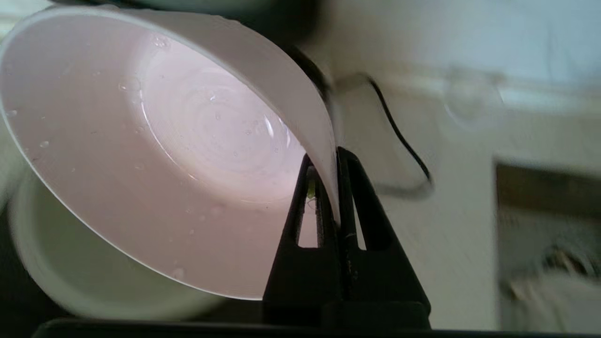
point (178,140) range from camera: 16.1 centimeters.
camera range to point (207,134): 15.8 centimeters.
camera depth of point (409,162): 46.8 centimeters.
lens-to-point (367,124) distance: 48.6 centimeters.
